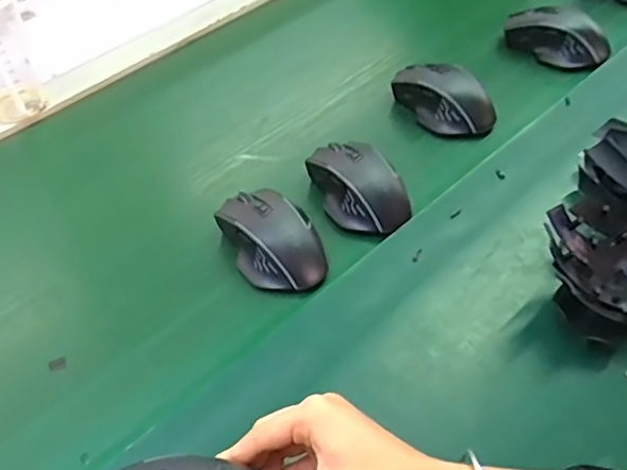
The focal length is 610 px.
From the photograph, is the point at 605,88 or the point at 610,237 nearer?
the point at 610,237

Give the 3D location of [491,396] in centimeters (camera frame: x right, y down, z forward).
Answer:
(12.6, 11.6, 43.2)

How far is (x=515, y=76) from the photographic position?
2.488 ft

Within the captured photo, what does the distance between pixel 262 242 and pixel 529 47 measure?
436 millimetres

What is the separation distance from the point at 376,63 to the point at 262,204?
310 mm

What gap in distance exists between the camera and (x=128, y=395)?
472mm

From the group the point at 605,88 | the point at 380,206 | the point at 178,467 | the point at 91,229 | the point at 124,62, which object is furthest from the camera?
the point at 91,229

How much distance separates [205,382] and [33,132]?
1.585ft

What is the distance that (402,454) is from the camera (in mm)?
315

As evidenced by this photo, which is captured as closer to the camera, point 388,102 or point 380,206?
point 380,206

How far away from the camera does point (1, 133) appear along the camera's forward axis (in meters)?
0.668

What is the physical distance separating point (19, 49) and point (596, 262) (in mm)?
710

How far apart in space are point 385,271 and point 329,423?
204 mm

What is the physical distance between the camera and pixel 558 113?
659 mm

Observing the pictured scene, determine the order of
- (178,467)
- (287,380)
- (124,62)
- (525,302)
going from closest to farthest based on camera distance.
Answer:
(178,467) < (287,380) < (525,302) < (124,62)

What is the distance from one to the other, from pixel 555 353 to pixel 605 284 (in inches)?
2.75

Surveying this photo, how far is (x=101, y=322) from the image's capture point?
0.901 meters

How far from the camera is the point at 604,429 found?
1.365 feet

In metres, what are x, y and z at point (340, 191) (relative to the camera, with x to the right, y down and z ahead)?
(0.023, -0.037, 0.552)

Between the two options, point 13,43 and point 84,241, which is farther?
point 84,241

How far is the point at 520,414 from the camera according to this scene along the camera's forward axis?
0.423 meters

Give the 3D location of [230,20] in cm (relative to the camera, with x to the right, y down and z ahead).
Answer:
(-10.8, -26.9, 80.3)

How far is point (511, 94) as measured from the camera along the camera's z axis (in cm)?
76.8
